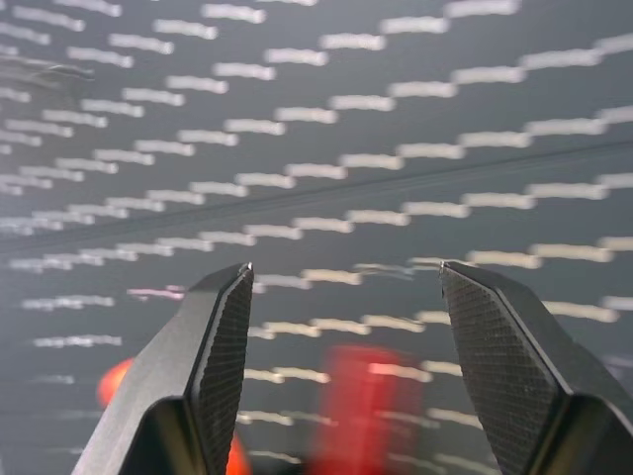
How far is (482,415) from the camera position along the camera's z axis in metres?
0.083

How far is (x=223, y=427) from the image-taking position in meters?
0.072

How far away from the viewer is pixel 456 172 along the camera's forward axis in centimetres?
16.2

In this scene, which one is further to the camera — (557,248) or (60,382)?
(60,382)

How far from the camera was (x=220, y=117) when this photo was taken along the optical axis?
0.601 feet

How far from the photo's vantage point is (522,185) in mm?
156

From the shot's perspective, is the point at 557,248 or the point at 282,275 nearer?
the point at 557,248

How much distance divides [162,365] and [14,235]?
0.220m

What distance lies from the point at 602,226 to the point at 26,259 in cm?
29.0

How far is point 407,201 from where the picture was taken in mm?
169

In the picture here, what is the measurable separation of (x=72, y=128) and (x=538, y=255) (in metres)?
0.229

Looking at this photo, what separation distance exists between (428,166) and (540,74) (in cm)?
5.4

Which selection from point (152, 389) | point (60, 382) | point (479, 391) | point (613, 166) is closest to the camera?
point (152, 389)

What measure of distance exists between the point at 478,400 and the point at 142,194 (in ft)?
0.587

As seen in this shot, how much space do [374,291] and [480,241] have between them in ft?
0.164

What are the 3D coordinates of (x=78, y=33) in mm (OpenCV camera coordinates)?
(-118, -103, 191)

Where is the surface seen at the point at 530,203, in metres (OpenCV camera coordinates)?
(0.086, -0.015, 0.156)

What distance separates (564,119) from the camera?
151 millimetres

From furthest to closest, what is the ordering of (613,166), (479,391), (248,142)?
(248,142), (613,166), (479,391)

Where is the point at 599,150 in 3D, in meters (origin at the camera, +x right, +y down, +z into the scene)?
(0.108, -0.034, 0.147)

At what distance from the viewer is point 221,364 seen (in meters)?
0.072

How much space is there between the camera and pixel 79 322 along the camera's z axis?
0.728ft
